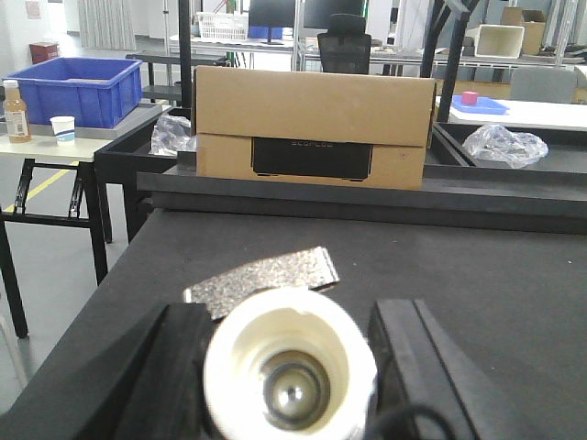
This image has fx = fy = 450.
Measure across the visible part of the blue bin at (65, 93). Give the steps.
Physical size ≈ 42.0 cm
Endpoints: (21, 93), (142, 93)
Apparent size = 142 - 21 = 121 px
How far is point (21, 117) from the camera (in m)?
1.375
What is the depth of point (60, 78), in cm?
162.3
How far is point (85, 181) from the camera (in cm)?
132.8
